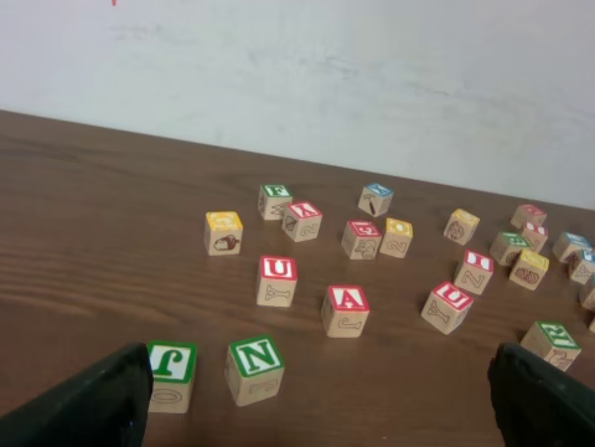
Question: So how far is the surface at (538, 216) from the surface at (403, 301)?
1) 1082mm
2) 570mm
3) 300mm
Answer: 3) 300mm

Question: Give an estimate of the distance between the surface at (515, 275) and the surface at (394, 164).
1) 144mm
2) 262mm
3) 862mm
4) 475mm
Answer: 2) 262mm

Question: Estimate the camera's range to the surface at (394, 164).
1) 1373mm
2) 2974mm
3) 634mm
4) 293mm
Answer: 3) 634mm

Question: Is the surface at (515, 275) at less than 200mm from the camera?
1) No
2) Yes
Answer: 1) No

Question: depth of the surface at (403, 301)
1) 259mm
2) 382mm
3) 563mm
4) 175mm
Answer: 2) 382mm

